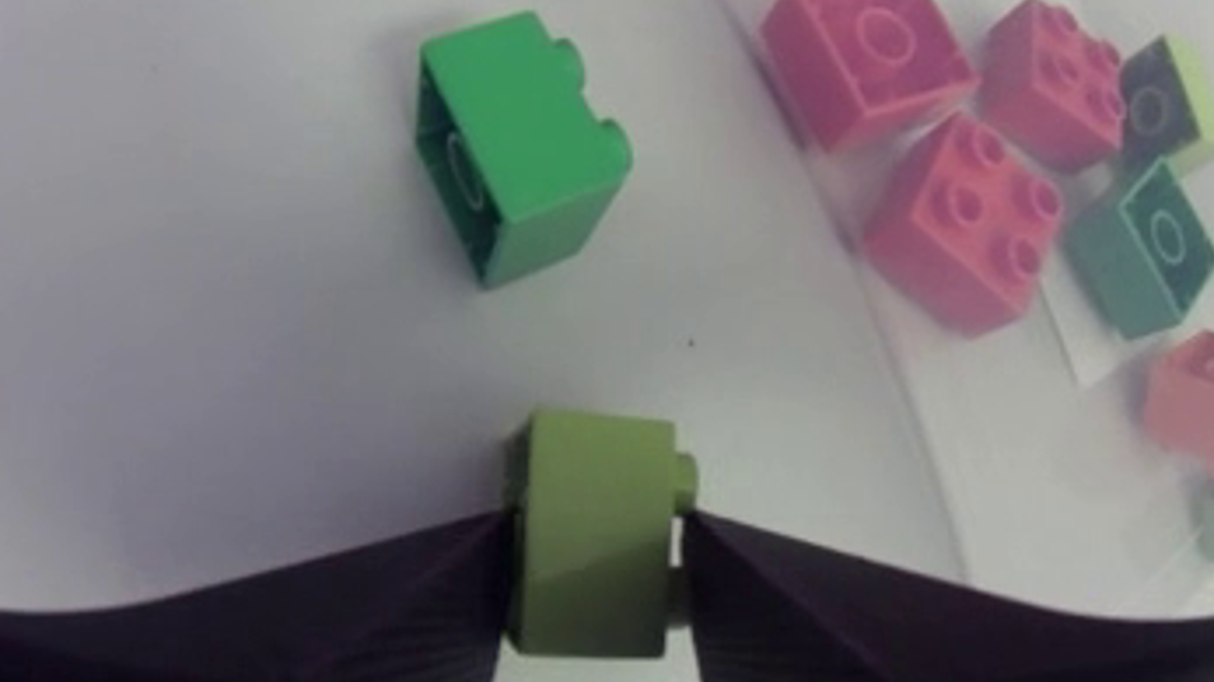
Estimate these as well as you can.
The physical width of the olive-green brick located at 586,533 comes out to 19 millimeters.
The distance separating the green brick located at 526,148 and the olive-green brick located at 586,533 is roughly 52 millimeters.
